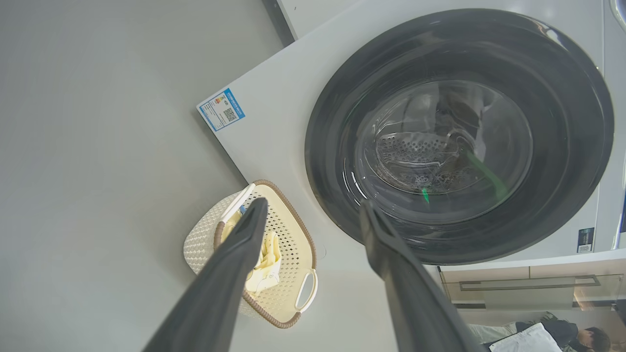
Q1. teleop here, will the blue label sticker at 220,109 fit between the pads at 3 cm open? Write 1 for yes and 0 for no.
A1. 0

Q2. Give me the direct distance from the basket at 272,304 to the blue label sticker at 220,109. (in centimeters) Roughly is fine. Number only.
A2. 46

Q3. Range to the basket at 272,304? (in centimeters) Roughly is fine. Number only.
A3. 57

